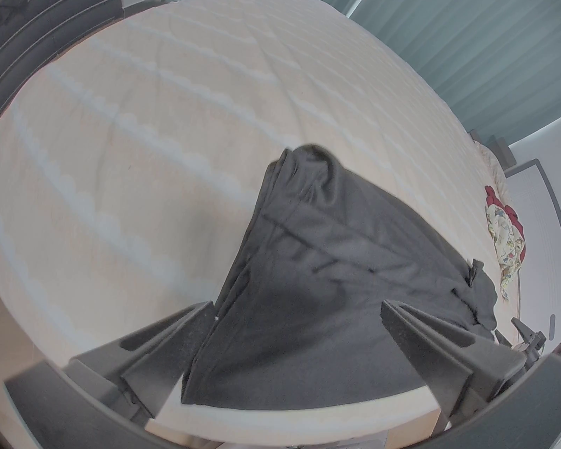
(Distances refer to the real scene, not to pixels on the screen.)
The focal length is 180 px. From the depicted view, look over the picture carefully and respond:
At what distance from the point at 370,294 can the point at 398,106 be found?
439mm

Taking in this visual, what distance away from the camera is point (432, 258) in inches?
6.92

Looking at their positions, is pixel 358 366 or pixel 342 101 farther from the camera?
pixel 342 101

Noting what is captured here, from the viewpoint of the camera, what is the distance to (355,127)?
22.8cm

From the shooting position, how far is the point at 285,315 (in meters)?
0.125

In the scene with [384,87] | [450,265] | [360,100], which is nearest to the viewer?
[450,265]

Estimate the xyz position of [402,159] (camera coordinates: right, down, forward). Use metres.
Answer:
(0.203, -0.108, 0.255)

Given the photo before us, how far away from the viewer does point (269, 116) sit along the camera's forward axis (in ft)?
0.583

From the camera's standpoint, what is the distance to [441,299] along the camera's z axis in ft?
0.586

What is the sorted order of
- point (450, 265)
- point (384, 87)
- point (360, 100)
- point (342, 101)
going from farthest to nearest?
point (384, 87) → point (360, 100) → point (342, 101) → point (450, 265)

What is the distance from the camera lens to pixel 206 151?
144 millimetres

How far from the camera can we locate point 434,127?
16.21 inches

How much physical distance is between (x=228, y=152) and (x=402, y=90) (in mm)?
583

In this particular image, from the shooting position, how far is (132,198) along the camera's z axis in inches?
4.48

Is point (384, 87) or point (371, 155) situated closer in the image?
point (371, 155)

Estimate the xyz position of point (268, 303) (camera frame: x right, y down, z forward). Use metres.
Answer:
(-0.009, 0.057, 0.125)

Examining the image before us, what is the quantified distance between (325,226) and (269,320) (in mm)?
81

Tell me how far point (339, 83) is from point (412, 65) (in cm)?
135.9

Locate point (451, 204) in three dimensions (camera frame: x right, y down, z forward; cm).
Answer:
(36.9, -3.9, 29.6)

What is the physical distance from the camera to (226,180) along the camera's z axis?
143mm

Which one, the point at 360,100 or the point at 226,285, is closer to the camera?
the point at 226,285

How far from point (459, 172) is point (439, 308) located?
49.2cm

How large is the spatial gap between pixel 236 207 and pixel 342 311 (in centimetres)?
11.9
